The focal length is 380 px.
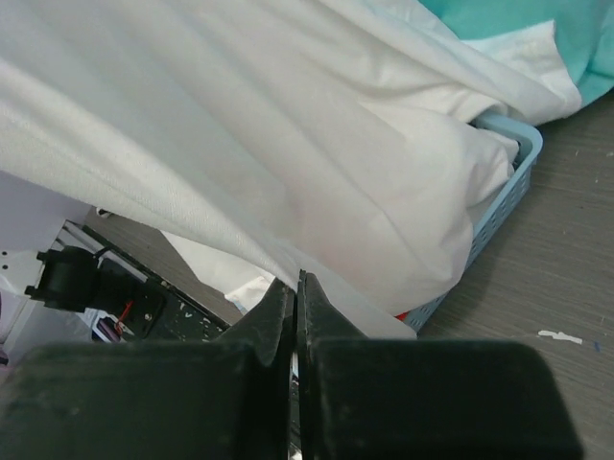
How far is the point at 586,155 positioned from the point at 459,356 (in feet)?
1.400

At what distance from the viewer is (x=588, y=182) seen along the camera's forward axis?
35.1cm

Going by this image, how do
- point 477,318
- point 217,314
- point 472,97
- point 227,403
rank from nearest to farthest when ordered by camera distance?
point 227,403, point 472,97, point 477,318, point 217,314

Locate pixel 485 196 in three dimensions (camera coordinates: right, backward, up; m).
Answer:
(0.152, -0.309, 0.031)

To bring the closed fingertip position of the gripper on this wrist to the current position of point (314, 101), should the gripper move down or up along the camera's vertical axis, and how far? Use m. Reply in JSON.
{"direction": "up", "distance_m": 0.121}

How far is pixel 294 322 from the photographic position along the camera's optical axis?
96 millimetres

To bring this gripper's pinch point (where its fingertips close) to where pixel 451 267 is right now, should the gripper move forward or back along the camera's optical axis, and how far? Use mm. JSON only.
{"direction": "forward", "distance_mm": 146}

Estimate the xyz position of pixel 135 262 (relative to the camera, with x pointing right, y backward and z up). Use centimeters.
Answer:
(-28.9, -65.3, -4.8)

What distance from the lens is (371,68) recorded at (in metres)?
0.303

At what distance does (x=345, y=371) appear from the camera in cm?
3.2

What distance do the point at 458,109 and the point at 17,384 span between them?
1.126 ft

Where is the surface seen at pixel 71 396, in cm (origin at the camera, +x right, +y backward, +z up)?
(-1.9, -3.1, -1.3)

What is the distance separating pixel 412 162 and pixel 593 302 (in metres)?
0.201

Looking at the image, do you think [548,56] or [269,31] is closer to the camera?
[269,31]

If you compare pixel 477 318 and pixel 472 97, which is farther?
pixel 477 318

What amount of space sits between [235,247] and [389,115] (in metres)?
0.230

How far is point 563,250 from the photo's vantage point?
344 mm

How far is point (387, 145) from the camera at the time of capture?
0.304 metres

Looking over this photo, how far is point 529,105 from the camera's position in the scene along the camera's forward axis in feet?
1.033

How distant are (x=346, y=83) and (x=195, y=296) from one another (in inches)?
15.06

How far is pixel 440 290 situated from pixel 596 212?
176 mm

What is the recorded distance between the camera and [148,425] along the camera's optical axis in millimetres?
29

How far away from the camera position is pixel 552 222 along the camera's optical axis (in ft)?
1.167

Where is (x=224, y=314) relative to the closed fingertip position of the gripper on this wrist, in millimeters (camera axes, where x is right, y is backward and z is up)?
(-103, -368, -93)

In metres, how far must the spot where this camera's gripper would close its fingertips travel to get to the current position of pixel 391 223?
0.154

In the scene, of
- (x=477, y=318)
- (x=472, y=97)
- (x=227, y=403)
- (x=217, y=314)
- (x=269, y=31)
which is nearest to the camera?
(x=227, y=403)
